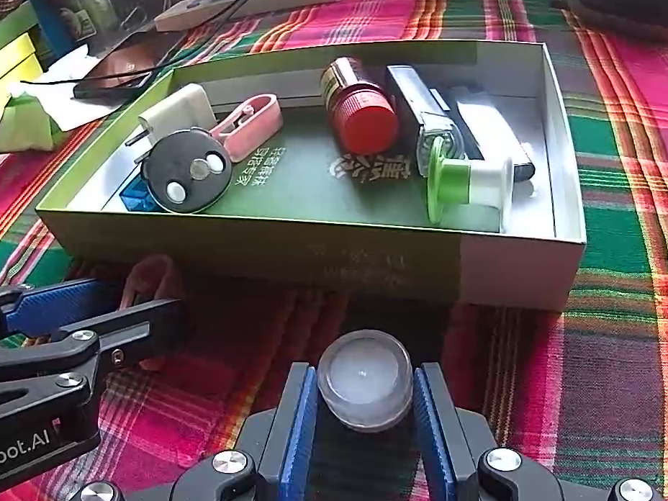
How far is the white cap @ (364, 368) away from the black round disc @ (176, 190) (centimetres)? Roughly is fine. That's roughly 13 centimetres.
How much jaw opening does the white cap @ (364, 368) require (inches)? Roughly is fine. 1 inch
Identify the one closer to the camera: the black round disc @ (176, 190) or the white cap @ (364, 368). That's the white cap.
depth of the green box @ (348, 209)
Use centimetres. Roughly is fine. About 19 centimetres.
